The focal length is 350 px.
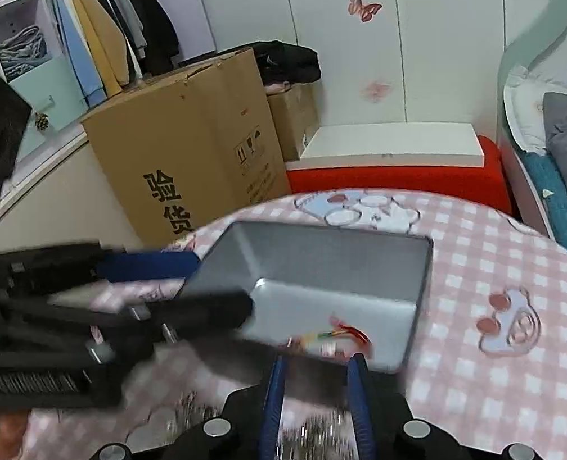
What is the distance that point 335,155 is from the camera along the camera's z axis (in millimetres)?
1164

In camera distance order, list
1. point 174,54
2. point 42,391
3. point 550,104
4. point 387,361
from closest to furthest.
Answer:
point 42,391 < point 387,361 < point 550,104 < point 174,54

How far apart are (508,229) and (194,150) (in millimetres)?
714

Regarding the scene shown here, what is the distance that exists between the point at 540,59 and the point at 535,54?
32 mm

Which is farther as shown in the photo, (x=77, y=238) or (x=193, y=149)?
(x=77, y=238)

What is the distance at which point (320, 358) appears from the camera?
5.80 inches

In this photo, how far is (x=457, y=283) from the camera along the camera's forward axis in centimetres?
23.8

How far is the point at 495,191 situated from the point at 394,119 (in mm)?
516

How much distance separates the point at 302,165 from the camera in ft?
3.921

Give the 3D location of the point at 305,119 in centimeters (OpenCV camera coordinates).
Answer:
(7.4, -41.5, 125.5)

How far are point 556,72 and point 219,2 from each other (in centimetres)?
131.3

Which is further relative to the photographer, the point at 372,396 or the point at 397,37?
the point at 397,37

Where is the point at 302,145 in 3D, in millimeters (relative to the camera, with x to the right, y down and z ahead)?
(66, -305, 1230)

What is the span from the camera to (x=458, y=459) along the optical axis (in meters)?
0.054

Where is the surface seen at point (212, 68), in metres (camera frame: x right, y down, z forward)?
(-0.172, -0.390, 0.759)

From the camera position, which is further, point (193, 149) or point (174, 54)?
point (174, 54)

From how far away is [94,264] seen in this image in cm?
16.5

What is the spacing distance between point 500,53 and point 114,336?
139.2cm

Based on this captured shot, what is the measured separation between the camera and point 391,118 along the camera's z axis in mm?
1302

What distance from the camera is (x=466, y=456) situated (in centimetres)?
5.5

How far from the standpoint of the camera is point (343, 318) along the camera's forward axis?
240 mm

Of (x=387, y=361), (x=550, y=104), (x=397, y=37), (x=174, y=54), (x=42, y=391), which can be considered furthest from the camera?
(x=174, y=54)

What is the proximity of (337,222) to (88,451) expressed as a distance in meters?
0.296
